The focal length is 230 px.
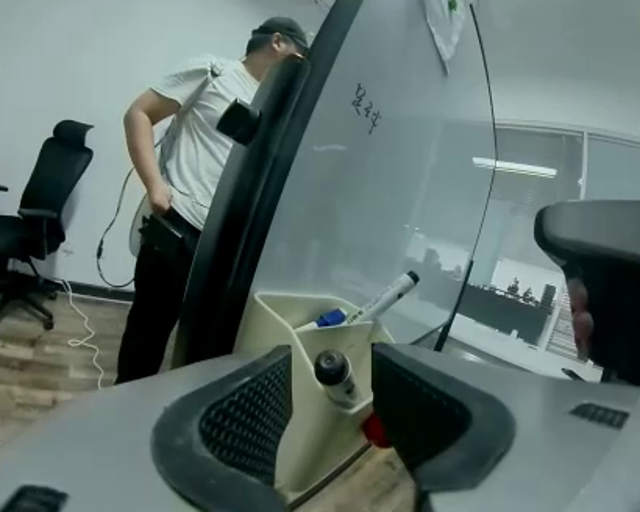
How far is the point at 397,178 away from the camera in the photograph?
0.925 ft

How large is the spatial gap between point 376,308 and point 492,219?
6.086 ft

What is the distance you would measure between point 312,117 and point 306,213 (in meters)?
0.076

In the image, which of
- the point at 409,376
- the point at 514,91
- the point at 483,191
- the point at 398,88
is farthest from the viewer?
the point at 514,91

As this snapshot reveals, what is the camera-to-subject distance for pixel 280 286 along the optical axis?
19.6cm

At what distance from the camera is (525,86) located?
1.309 m

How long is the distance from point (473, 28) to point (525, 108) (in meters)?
1.781

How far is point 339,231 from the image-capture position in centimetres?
23.1

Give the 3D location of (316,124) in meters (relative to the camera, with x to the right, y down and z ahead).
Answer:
(-0.004, -0.102, 0.166)

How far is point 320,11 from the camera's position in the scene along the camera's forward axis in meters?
1.772

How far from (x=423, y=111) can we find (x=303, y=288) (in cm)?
29.5

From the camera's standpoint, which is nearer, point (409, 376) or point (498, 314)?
point (409, 376)

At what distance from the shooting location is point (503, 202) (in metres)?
1.482

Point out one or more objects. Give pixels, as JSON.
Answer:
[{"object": "marker basket", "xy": [298, 417]}]

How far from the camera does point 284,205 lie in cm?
17.3

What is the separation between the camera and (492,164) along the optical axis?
0.893m

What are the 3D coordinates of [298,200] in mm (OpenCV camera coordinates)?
(-17, -43, 181)

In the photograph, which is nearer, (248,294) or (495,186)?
(248,294)
